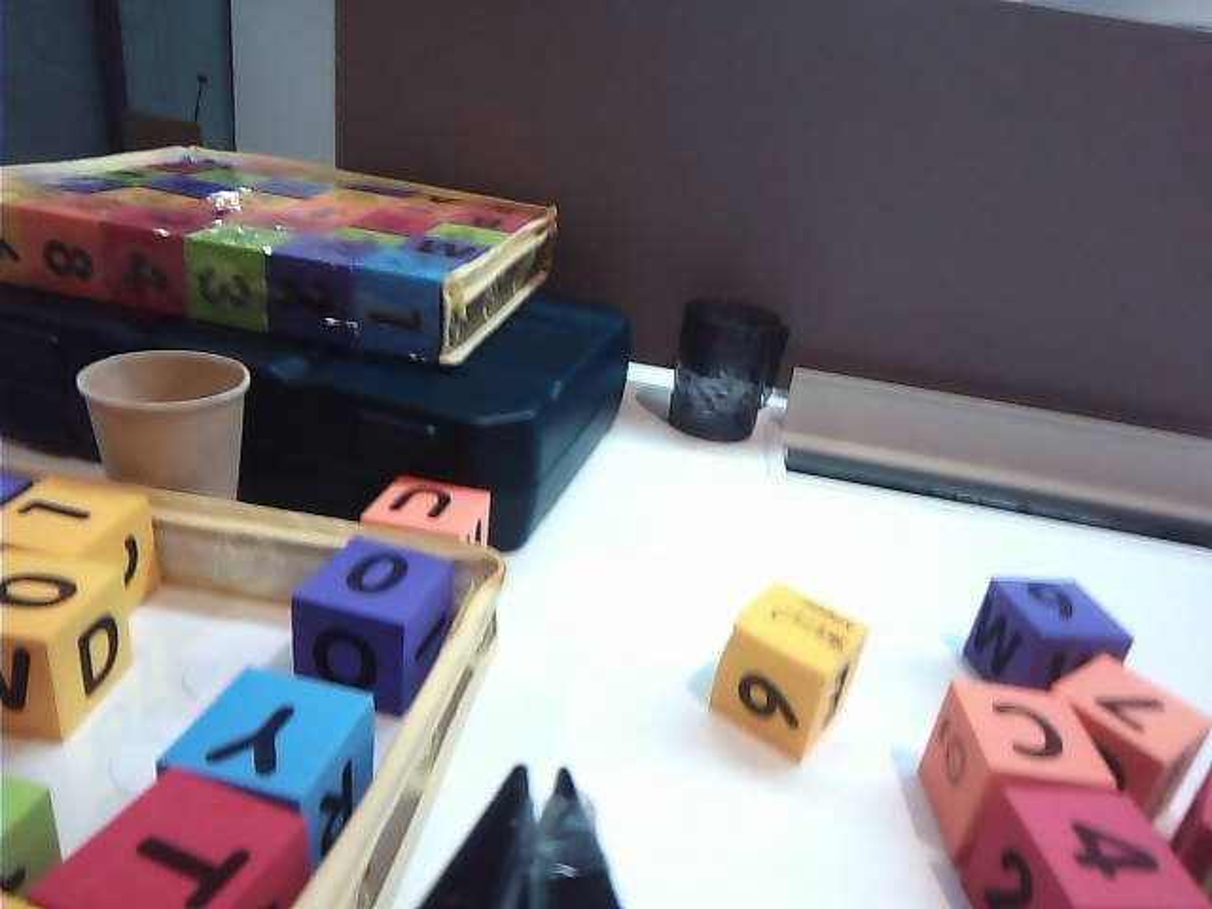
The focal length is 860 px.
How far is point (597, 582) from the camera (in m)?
0.490
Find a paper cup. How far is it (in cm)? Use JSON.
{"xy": [163, 419], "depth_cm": 40.8}
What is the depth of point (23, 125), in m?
1.489
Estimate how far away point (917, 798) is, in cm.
37.5
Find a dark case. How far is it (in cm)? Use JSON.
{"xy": [445, 406], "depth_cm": 46.1}
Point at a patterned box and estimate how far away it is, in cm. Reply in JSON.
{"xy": [286, 235], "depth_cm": 53.1}
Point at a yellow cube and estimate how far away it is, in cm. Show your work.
Position in the image: (786, 667)
Edges: (753, 734), (818, 603)
Span in pixels = √((818 − 753)² + (734 − 603)²) = 146 px
Physical span ≈ 6.7 cm
Depth = focal length × physical span / span in pixels = 860 × 6.7 / 146 = 39.5 cm
